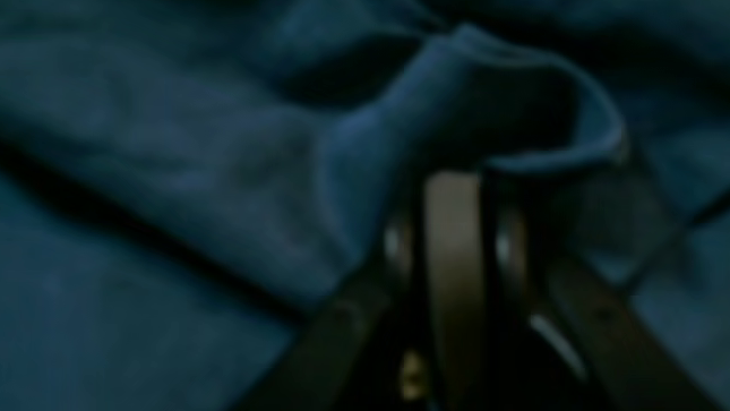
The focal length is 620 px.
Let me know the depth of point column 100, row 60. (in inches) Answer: Depth: 5.1 in.
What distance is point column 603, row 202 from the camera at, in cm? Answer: 10.4 cm.
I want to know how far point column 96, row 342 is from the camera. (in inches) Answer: Point column 96, row 342 sits about 4.9 in away.
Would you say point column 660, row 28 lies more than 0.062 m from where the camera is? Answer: Yes.
